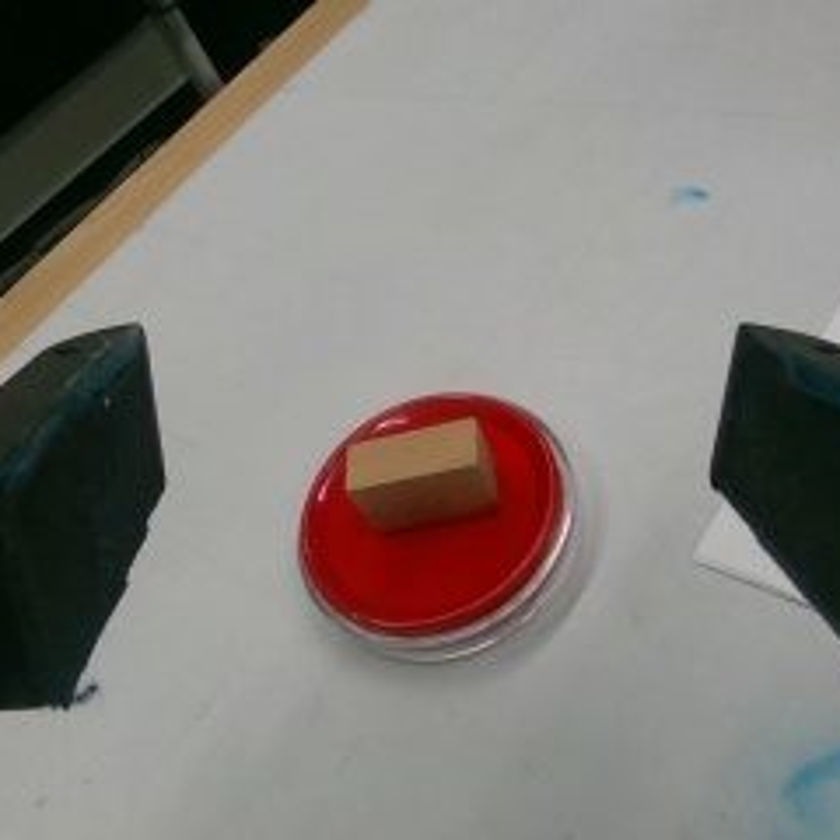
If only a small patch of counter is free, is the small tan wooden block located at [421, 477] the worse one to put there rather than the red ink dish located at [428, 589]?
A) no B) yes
A)
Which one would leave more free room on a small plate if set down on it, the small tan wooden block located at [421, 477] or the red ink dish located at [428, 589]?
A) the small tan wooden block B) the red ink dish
A)
